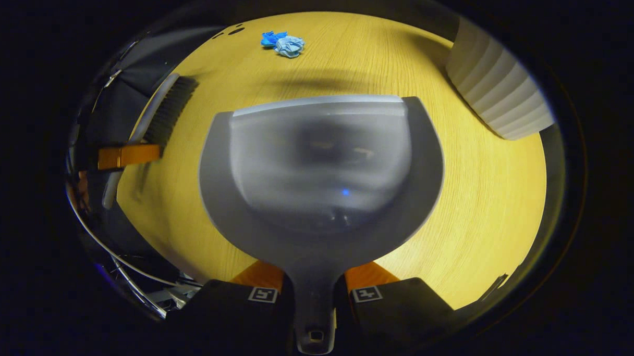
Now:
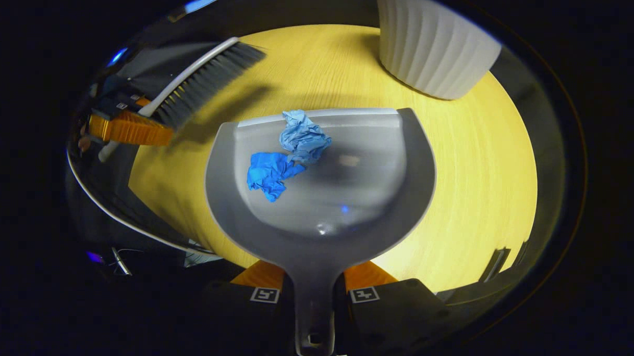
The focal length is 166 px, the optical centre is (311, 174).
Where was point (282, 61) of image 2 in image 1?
[316, 49]
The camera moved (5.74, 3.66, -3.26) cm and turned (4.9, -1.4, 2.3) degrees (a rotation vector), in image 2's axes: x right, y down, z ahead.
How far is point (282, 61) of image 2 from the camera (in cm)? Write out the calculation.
In image 1: (316, 49)
Lens distortion: too large to triangulate
Depth ~ 23.4 cm
